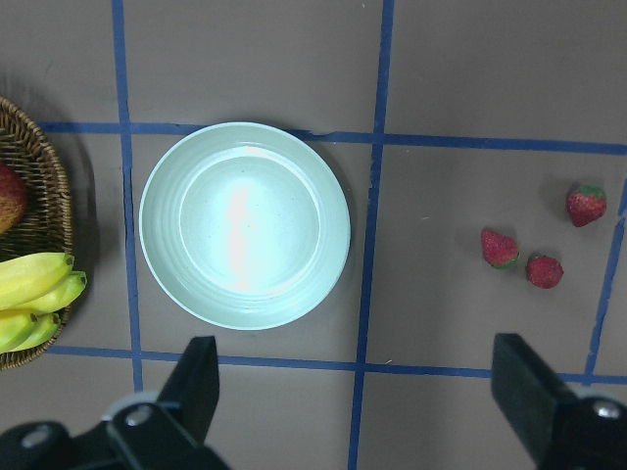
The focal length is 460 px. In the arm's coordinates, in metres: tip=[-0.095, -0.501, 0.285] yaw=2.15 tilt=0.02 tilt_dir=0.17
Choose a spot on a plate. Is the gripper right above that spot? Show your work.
Plate: at (245, 222)
Spot straight below the gripper: (342, 210)
Offset right in the image ≈ -0.093 m
Offset up in the image ≈ -0.012 m
Image right, in the arm's axes = (cos(yaw), sin(yaw)) = (cos(2.15), sin(2.15)) = (-0.547, 0.837)
Image up, in the arm's axes = (-sin(yaw), cos(yaw)) = (-0.837, -0.547)
Move = offset right × image right + offset up × image up = -0.093 × (-0.547, 0.837) + (-0.012) × (-0.837, -0.547) = (0.061, -0.071) m
Goal = tip + move = (-0.095, -0.501) + (0.061, -0.071) = (-0.034, -0.572) m
Length of the move = √(0.061² + (-0.071)²) = 0.094 m
Lined up (within 0.02 m)? 0.094 ≥ 0.02, so no
